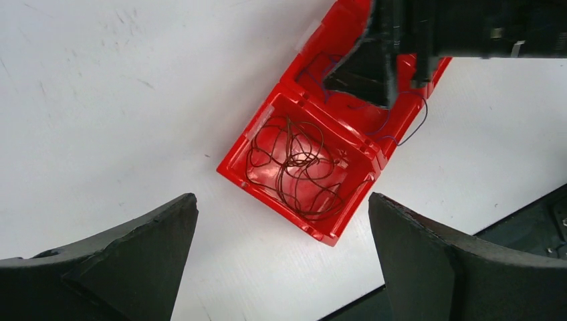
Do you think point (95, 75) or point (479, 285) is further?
point (95, 75)

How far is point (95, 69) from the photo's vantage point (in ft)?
1.212

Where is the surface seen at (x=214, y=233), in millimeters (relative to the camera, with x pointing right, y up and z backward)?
(-99, -94, -390)

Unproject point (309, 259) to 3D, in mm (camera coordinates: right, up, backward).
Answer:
(30, -136, -411)

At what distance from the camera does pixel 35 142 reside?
35.8 centimetres

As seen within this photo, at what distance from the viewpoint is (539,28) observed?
0.188m

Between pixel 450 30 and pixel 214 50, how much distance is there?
0.288 m

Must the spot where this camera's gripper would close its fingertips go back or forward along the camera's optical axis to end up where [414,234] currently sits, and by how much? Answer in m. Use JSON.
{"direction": "back", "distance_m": 0.052}

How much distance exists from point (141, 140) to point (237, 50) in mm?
176

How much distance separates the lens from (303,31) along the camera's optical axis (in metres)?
0.412

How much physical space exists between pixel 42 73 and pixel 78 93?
0.158 feet

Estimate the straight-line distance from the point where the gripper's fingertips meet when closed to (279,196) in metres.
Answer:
0.248

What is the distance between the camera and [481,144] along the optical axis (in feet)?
1.495

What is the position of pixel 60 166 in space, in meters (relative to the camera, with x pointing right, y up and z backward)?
(-0.287, -0.004, -0.362)

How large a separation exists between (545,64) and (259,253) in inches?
21.83

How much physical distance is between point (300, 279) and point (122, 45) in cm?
39.6

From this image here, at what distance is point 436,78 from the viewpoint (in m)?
0.394

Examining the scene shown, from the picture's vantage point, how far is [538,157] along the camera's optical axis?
1.552ft

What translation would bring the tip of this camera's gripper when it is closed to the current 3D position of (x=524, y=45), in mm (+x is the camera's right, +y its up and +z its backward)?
(164, 100, -48)

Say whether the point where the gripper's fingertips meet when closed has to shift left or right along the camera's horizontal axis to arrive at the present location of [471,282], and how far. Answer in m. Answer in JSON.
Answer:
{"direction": "right", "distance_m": 0.044}

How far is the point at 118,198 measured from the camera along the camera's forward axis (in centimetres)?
37.2

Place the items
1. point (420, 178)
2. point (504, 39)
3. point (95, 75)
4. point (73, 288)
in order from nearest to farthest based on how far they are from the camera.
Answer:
point (73, 288)
point (504, 39)
point (95, 75)
point (420, 178)

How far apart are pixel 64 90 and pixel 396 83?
1.296 ft

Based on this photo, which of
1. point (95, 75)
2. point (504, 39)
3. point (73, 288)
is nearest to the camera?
point (73, 288)

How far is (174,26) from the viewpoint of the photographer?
15.18 inches

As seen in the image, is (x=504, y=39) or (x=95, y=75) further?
(x=95, y=75)

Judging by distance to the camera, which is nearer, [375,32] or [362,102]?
[375,32]
